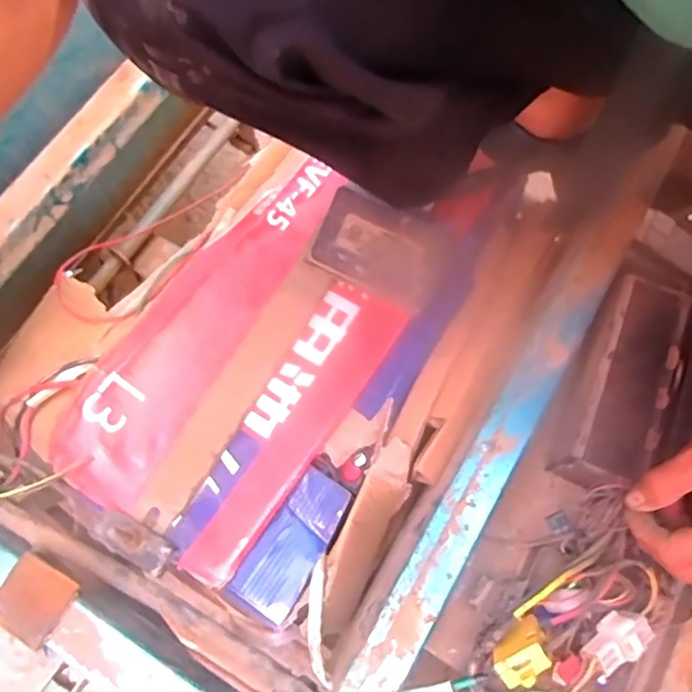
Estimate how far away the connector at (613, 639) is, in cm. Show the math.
Endpoints: (647, 619), (600, 667)
True span ≈ 4.9 cm
Apparent span = √((647 − 600)² + (667 − 619)²) = 67 px
Focal length ≈ 590 px
Distance = focal length × true span / apparent span = 590 × 4.9 / 67 = 43.1 cm
